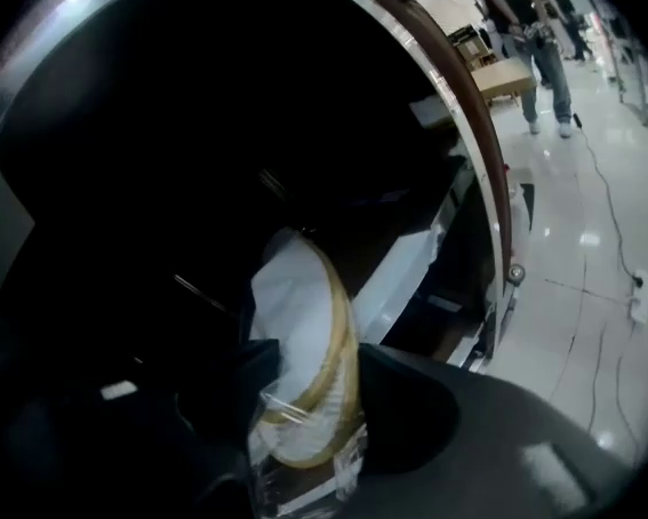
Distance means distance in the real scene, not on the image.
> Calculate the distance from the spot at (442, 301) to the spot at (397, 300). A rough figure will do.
Straight line: 0.33 metres.
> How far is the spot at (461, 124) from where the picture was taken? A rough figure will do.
The camera is 0.08 metres from the spot at (461, 124).
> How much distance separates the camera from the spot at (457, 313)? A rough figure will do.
Depth: 0.30 metres.
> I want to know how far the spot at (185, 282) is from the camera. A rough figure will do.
Roughly 0.37 metres from the viewpoint.
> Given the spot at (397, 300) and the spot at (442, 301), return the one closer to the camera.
That would be the spot at (397, 300).
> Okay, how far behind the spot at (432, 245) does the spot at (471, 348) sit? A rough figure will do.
0.14 metres more distance.
